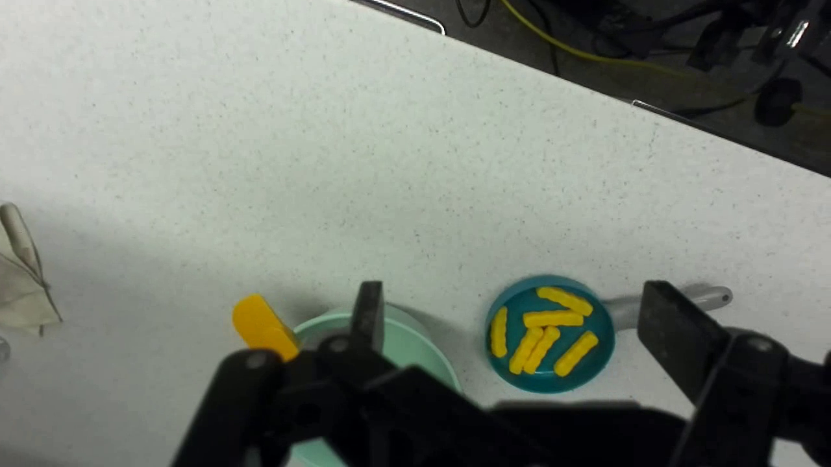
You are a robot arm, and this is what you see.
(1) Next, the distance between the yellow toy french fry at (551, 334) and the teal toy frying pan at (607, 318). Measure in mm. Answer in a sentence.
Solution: Measured in 3D, the distance from the yellow toy french fry at (551, 334) to the teal toy frying pan at (607, 318) is 51 millimetres.
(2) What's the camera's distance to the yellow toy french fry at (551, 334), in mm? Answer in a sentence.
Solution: Measured from the camera, the yellow toy french fry at (551, 334) is 438 millimetres away.
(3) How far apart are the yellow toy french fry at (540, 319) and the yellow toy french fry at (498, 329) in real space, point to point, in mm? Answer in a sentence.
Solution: Measured point to point, the yellow toy french fry at (540, 319) and the yellow toy french fry at (498, 329) are 39 millimetres apart.
